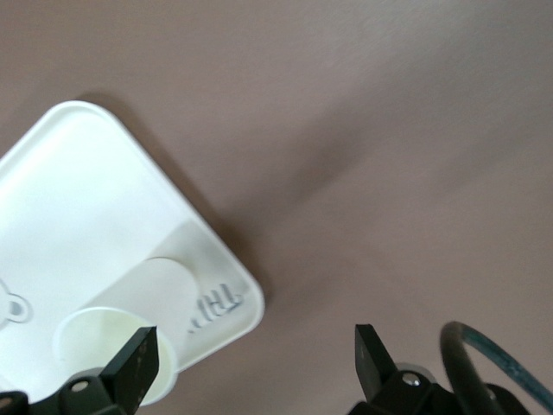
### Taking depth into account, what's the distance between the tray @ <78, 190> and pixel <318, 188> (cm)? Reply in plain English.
Approximately 18.4cm.

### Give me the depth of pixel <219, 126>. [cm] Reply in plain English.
23.6cm, roughly.

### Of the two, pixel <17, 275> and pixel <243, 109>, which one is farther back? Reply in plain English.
Pixel <17, 275> lies farther out.

